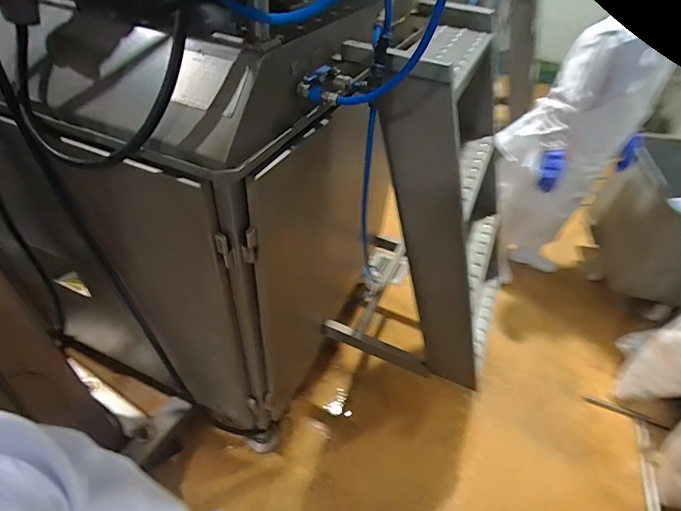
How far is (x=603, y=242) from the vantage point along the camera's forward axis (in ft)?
6.68

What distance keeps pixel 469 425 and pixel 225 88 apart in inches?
57.13

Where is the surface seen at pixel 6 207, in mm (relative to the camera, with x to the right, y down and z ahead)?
(-811, -116, 938)

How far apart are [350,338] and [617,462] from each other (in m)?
1.13

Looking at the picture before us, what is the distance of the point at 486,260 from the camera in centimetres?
118.8

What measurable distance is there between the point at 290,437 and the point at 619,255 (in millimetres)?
1818

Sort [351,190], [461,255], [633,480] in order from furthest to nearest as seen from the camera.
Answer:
[633,480] → [461,255] → [351,190]

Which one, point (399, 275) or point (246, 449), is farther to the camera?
point (399, 275)

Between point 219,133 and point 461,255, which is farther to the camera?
point 461,255

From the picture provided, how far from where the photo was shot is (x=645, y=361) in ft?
4.96

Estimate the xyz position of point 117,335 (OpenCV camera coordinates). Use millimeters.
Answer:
(-832, 299, 1443)

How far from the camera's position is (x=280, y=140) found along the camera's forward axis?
0.63 m

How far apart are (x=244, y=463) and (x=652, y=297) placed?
1906 mm

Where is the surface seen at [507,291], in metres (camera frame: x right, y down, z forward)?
(0.870, 0.187, 2.015)

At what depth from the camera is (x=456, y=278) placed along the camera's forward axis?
1055mm

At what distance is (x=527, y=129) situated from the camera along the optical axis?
5.543 ft

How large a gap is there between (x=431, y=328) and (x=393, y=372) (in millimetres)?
512

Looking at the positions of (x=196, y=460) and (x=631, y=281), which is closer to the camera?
(x=196, y=460)

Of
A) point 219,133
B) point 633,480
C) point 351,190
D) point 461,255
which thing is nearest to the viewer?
point 219,133

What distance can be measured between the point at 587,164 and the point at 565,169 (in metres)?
0.11

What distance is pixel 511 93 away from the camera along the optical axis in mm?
2425

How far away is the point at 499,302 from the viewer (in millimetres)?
1954

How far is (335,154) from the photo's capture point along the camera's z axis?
79.4 cm
